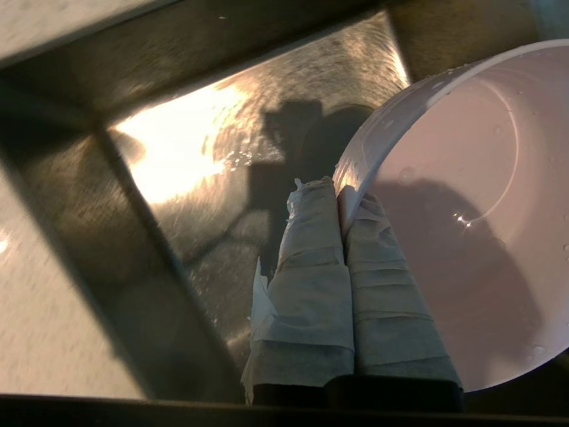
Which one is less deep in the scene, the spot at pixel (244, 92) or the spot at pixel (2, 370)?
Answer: The spot at pixel (2, 370) is closer.
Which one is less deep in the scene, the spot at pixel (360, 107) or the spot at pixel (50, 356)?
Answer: The spot at pixel (50, 356) is closer.
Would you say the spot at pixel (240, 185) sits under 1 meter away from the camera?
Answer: yes
